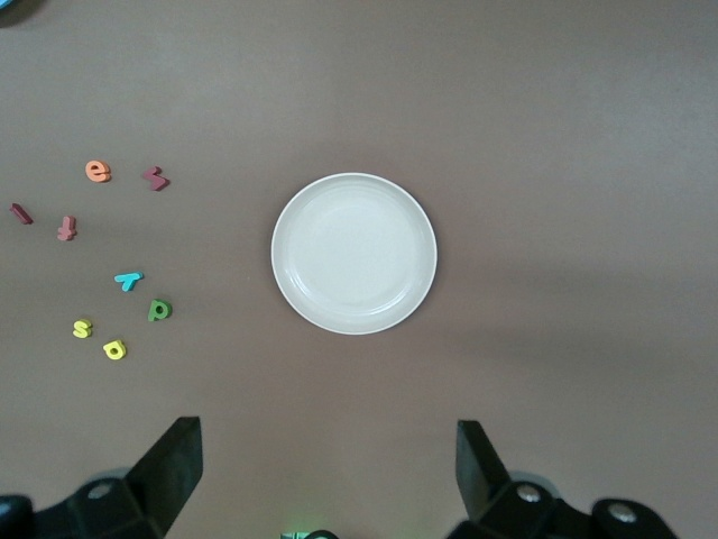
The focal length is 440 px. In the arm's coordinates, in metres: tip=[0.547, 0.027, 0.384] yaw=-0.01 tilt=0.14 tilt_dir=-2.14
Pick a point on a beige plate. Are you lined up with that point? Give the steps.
Beige plate: pixel (353, 253)
Going straight down, the gripper lands at: (372, 247)
Gap right in the image ≈ -0.024 m
Gap up in the image ≈ -0.007 m
Image right, in the arm's axes = (cos(yaw), sin(yaw)) = (cos(-0.01), sin(-0.01)) = (1.000, -0.010)
Image up, in the arm's axes = (-sin(yaw), cos(yaw)) = (0.010, 1.000)
Move = gap right × image right + gap up × image up = -0.024 × (1.000, -0.010) + (-0.007) × (0.010, 1.000) = (-0.024, -0.007) m
Goal = tip + move = (0.547, 0.027) + (-0.024, -0.007) = (0.523, 0.020) m
Length of the move = √((-0.024)² + (-0.007)²) = 0.025 m
Lined up (within 0.02 m)? 0.025 ≥ 0.02, so no
